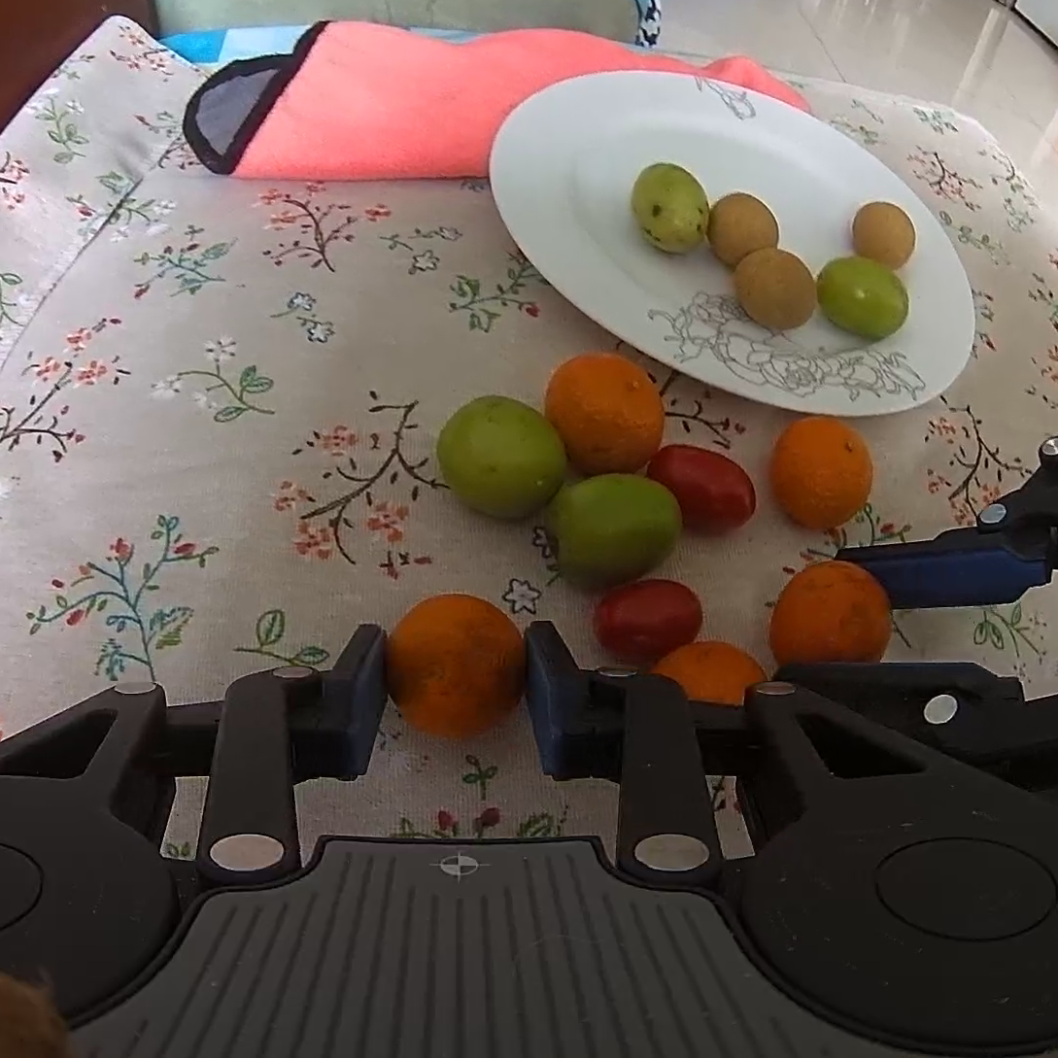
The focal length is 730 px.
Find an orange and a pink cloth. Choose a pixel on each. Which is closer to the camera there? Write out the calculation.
Orange: pixel (457, 663), depth ≈ 13.6 cm
Pink cloth: pixel (403, 117), depth ≈ 27.3 cm
Depths: 13.6 < 27.3
Answer: orange
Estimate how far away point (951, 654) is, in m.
0.176
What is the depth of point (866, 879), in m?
0.052
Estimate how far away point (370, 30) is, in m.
0.298
